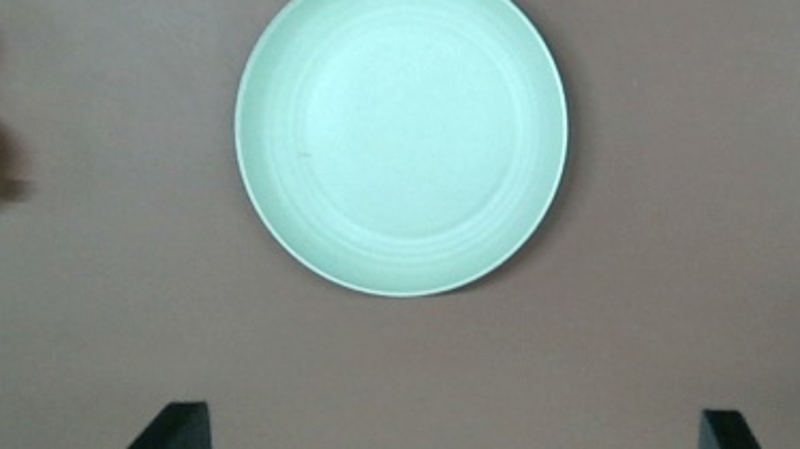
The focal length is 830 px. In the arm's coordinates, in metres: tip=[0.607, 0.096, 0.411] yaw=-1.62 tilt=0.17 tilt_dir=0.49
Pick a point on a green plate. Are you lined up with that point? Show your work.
Green plate: pixel (405, 110)
Spot straight below the gripper: (548, 226)
Offset right in the picture ≈ -0.098 m
Offset up in the picture ≈ 0.081 m
Picture right, in the arm's axes = (cos(yaw), sin(yaw)) = (cos(-1.62), sin(-1.62)) = (-0.049, -0.999)
Picture up, in the arm's axes = (-sin(yaw), cos(yaw)) = (0.999, -0.049)
Move = offset right × picture right + offset up × picture up = -0.098 × (-0.049, -0.999) + 0.081 × (0.999, -0.049) = (0.086, 0.094) m
Goal = tip + move = (0.607, 0.096) + (0.086, 0.094) = (0.693, 0.190) m
Length of the move = √(0.086² + 0.094²) = 0.127 m
Lined up (within 0.02 m)? 0.127 ≥ 0.02, so no
